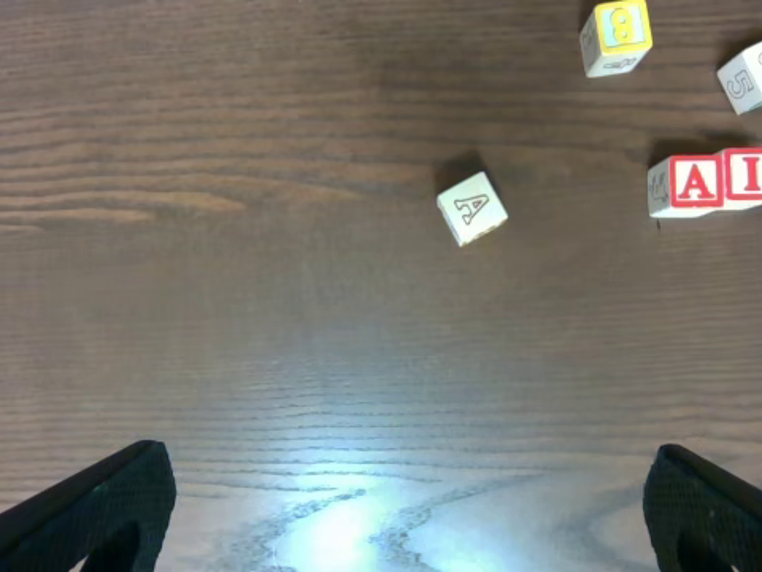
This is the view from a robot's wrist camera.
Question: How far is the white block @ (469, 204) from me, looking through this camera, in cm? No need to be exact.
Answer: The camera is separated from the white block @ (469, 204) by 29 cm.

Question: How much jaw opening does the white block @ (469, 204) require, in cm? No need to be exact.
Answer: To fit around the white block @ (469, 204), the fingers should spread 3 cm.

